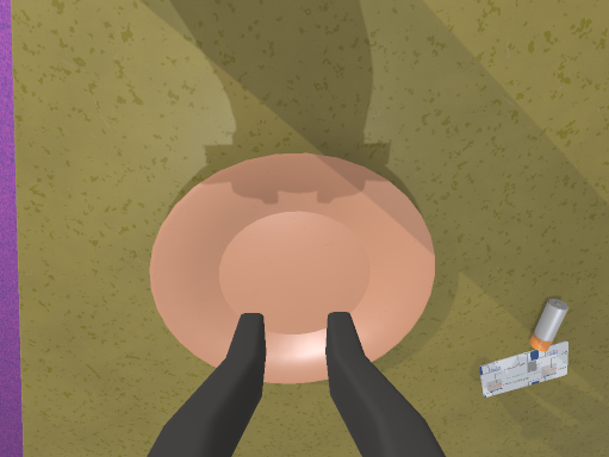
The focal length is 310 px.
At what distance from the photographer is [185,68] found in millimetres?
171

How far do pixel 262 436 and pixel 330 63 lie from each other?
14.39 inches

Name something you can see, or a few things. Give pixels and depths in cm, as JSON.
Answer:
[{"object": "battery", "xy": [548, 324], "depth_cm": 26.6}, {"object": "card", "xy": [524, 369], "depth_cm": 31.0}, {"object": "plate", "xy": [292, 261], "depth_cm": 22.9}]

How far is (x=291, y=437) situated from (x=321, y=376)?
0.13 metres

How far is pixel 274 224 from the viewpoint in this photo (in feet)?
0.70

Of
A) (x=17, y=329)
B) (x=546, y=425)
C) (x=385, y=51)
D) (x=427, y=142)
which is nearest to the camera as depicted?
(x=385, y=51)

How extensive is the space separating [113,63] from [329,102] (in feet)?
0.40

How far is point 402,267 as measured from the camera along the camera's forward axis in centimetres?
22.7

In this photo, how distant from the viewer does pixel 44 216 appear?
0.20 meters

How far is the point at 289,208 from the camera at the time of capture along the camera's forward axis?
0.21 meters

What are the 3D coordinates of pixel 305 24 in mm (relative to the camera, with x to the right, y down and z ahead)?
(1, -109, 165)

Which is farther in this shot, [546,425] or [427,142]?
[546,425]

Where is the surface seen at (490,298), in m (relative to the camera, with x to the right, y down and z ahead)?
(0.159, 0.060, 0.263)

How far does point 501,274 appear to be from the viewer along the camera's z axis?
252mm

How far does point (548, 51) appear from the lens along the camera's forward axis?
0.18 meters

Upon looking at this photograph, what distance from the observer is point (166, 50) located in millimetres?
166

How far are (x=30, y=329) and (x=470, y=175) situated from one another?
35.7cm

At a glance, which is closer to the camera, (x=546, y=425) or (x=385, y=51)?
(x=385, y=51)
